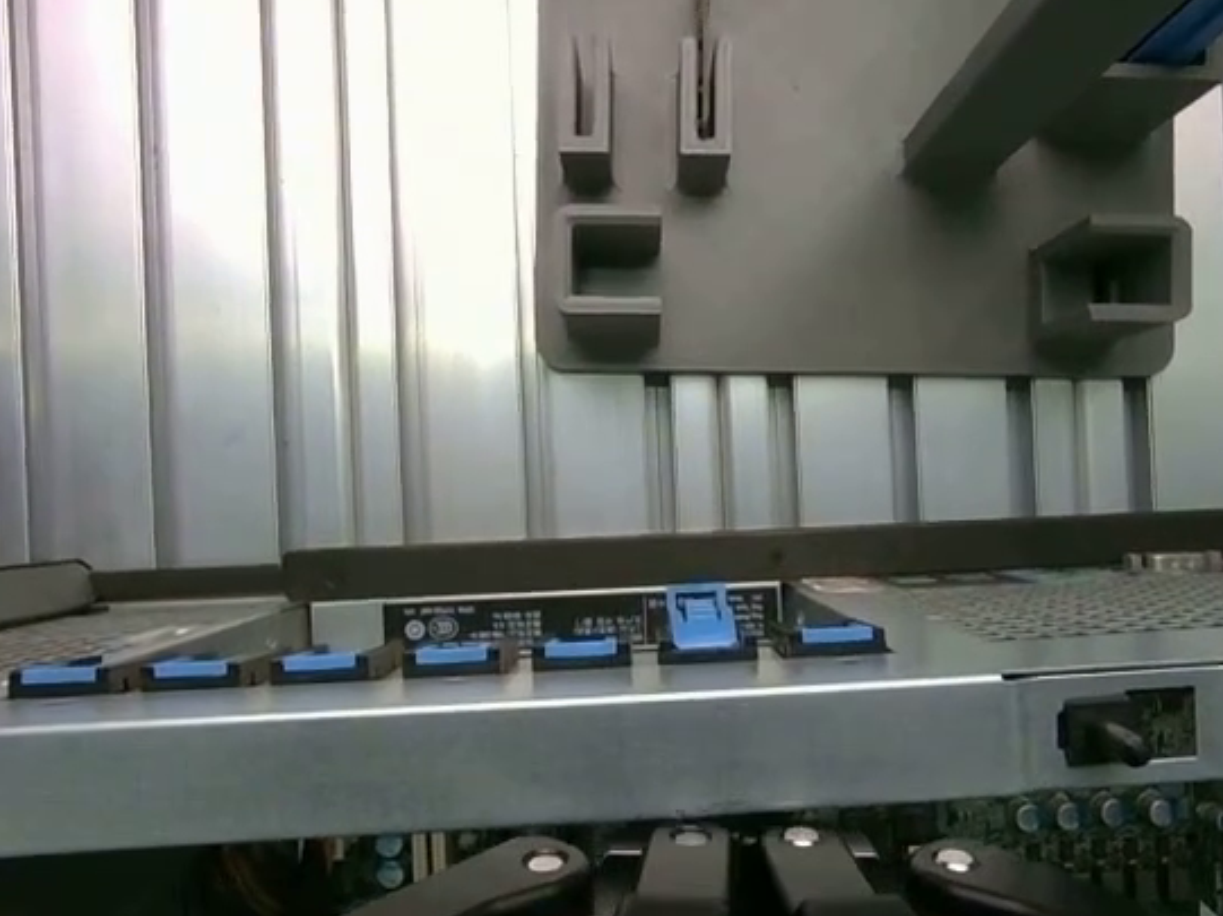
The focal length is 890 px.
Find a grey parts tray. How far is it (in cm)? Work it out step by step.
Pixel: (753, 100)
Endpoints: (542, 154), (1172, 159)
Apparent size = sqrt((1172 - 542)^2 + (159 - 154)^2) = 630 px
Real size: about 20.8 cm
Depth = focal length * real size / apparent size = 890 * 20.8 / 630 = 29.4 cm
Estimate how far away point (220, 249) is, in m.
0.28
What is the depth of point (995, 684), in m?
0.12
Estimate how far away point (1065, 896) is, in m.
0.09
